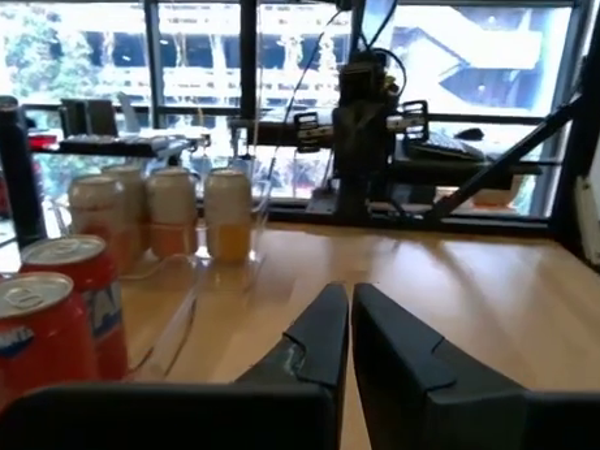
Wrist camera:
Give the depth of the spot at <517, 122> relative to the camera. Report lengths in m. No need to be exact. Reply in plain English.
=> 3.3 meters from the camera.
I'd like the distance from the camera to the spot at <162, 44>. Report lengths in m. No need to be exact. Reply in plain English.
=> 3.2 meters.
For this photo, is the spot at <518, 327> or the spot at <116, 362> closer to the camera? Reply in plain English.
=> The closer one is the spot at <116, 362>.
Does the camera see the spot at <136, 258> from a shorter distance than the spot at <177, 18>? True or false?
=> true
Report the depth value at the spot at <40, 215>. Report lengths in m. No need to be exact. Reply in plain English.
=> Approximately 1.9 meters.
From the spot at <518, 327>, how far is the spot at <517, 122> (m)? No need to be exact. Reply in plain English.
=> Best guess: 3.3 meters.
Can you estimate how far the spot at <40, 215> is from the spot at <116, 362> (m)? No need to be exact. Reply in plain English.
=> Close to 1.9 meters.
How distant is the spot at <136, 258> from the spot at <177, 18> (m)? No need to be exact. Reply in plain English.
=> Roughly 3.2 meters.
